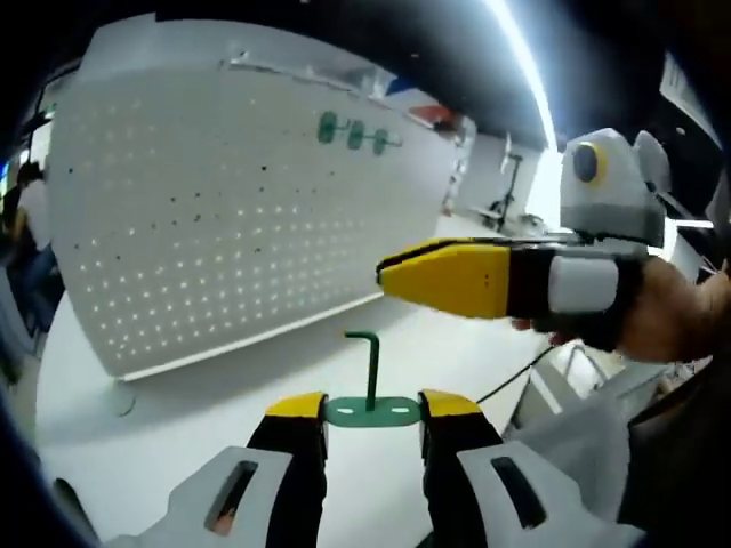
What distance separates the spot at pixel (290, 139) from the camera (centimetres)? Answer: Somewhere near 23.9 cm.
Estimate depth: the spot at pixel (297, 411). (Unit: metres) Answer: 0.082 m from the camera.
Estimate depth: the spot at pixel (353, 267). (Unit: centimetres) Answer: Approximately 43.8 cm.
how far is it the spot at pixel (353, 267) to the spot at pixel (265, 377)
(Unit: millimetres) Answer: ~241 mm
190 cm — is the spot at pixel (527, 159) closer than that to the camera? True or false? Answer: false
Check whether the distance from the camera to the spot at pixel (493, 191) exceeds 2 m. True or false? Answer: true
